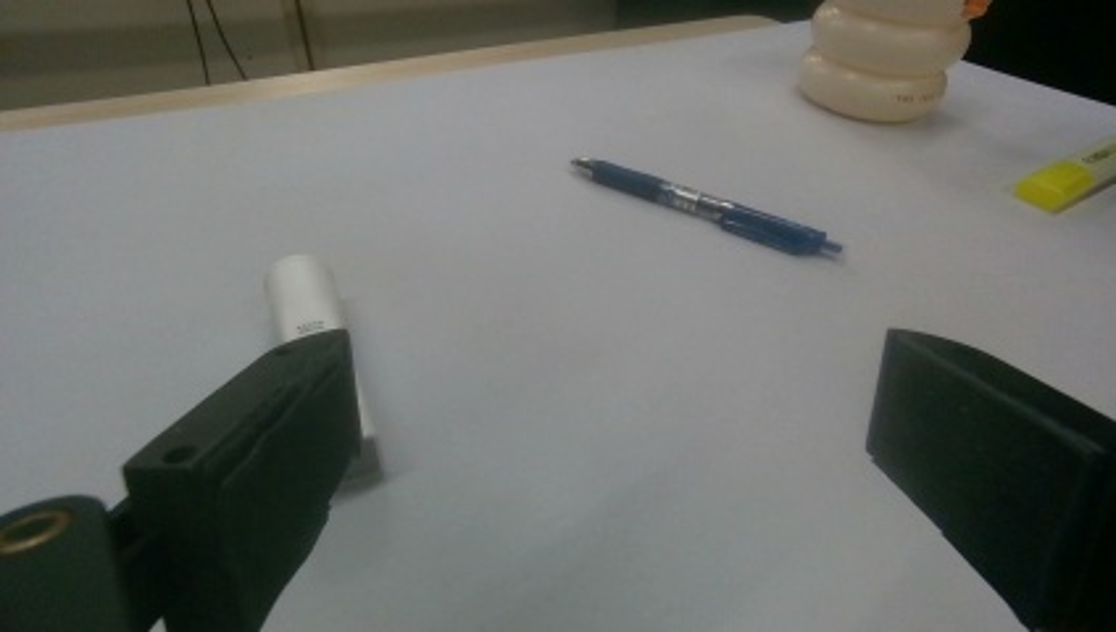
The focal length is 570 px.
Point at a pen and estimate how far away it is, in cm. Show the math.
Position in the image: (704, 206)
Endpoints: (573, 167), (838, 253)
Apparent span = sqrt((838 - 573)**2 + (253 - 167)**2) = 279 px
Real span ~ 14.6 cm
Distance = focal length * real span / apparent span = 570 * 14.6 / 279 = 29.8 cm
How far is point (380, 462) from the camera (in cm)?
17.5
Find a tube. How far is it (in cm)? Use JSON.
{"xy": [306, 301], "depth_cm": 19.6}
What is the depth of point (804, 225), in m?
0.295
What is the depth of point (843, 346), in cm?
22.8
